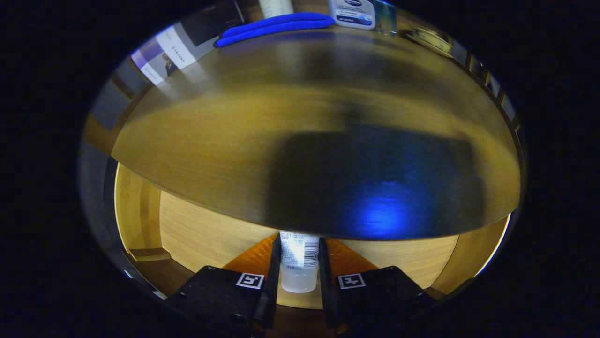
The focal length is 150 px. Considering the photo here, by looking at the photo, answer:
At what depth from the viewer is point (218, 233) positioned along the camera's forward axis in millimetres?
157

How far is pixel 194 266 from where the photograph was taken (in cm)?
14.8

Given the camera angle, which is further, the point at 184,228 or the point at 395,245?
the point at 184,228

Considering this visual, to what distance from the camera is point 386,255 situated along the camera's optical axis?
129 millimetres

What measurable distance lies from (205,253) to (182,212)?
0.08 m

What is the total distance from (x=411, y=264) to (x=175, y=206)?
34.7 centimetres

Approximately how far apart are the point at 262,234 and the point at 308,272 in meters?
0.07

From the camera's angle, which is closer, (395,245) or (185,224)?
(395,245)

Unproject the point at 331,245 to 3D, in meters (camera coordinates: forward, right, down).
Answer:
(0.114, 0.023, 0.067)

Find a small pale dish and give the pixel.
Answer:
[428, 40]

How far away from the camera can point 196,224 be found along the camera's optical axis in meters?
0.16

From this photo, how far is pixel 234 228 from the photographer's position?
0.16m

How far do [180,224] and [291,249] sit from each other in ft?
0.61

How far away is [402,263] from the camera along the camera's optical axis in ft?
0.40

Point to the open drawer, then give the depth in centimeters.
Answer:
[211, 230], 15.9 centimeters

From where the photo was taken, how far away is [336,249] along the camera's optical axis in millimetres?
108

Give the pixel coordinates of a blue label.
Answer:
[351, 14]

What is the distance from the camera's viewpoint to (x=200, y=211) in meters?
0.17

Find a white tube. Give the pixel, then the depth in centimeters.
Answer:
(298, 258), 11.1 centimeters

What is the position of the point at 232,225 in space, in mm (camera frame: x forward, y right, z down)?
(158, -84, 68)

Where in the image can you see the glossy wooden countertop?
[263,122]
